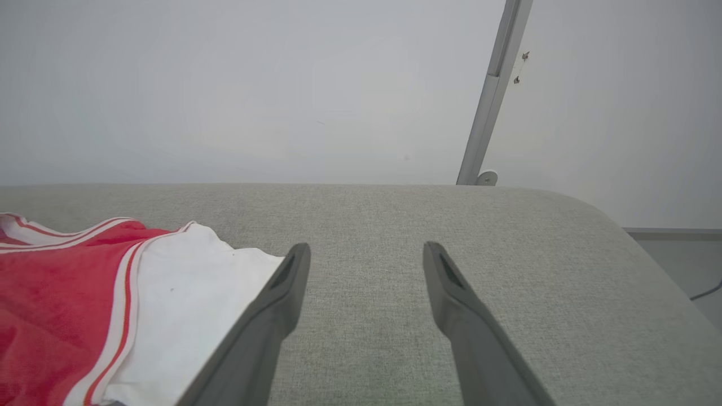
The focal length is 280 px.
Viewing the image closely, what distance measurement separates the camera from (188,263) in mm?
211

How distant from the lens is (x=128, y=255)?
0.205 metres

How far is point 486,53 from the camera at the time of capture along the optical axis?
400 mm

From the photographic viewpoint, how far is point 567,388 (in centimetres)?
17.0

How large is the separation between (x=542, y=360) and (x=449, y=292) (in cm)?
16.3

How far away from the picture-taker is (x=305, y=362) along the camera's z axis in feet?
0.588

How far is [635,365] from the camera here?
0.183m

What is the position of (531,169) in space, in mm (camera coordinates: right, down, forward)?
(359, -68, 577)

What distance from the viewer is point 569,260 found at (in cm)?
25.8

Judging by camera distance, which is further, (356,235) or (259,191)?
(259,191)

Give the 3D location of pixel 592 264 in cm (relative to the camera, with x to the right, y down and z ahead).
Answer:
(22.1, 5.9, 25.8)

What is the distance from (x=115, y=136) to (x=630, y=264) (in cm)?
70.7

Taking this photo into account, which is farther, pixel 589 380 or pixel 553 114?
pixel 553 114

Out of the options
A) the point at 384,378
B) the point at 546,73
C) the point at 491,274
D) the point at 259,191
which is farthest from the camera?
the point at 546,73

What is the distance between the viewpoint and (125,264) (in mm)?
200

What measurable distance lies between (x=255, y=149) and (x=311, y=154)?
0.092 m

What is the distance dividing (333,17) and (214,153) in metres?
0.285

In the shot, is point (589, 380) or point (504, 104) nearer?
point (589, 380)

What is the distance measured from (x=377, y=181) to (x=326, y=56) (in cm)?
22.3

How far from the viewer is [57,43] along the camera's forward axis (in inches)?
13.92

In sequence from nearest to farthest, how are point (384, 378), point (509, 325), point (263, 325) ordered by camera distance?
point (263, 325) → point (384, 378) → point (509, 325)

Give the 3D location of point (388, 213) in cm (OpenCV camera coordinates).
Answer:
(3.1, 1.2, 30.1)

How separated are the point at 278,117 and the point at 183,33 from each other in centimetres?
16.0
